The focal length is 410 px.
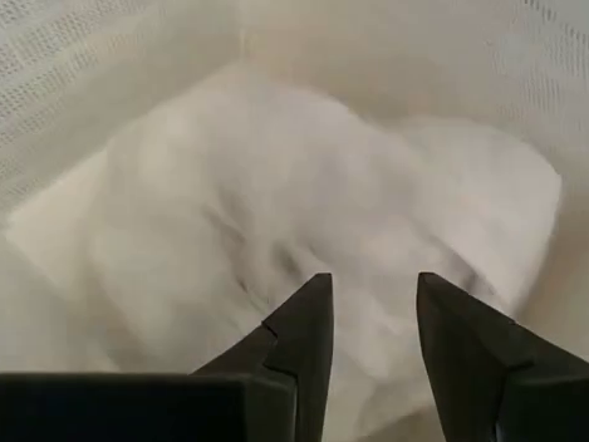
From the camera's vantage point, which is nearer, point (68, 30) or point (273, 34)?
point (68, 30)

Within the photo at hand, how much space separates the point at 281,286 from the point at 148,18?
0.655 feet

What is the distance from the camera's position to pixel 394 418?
248 millimetres

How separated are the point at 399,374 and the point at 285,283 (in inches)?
3.79

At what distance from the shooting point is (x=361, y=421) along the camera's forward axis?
249 millimetres

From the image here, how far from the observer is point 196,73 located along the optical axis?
0.344 meters

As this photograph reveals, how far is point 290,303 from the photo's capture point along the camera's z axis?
85mm

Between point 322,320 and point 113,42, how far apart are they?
0.856ft

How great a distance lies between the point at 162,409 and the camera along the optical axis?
3.6 centimetres

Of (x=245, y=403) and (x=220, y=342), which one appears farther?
(x=220, y=342)

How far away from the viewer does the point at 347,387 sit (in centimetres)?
25.1

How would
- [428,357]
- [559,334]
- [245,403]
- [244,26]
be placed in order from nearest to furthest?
[245,403] < [428,357] < [559,334] < [244,26]

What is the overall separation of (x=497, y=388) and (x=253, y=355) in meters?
0.039

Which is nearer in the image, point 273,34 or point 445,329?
point 445,329

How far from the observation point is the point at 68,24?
24.4cm

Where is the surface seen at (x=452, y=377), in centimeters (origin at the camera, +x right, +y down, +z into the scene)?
(3.2, 3.1, 7.9)

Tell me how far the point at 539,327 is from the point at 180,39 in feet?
1.070

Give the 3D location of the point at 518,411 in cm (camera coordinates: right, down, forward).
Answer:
(3.2, 2.7, 5.5)

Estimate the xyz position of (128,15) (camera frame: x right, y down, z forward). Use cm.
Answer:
(-10.4, -13.0, 26.6)

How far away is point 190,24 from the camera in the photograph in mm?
305

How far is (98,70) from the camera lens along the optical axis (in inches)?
11.01

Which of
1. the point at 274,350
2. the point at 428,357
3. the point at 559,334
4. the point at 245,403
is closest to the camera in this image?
the point at 245,403

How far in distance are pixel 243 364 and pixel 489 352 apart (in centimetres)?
3.9
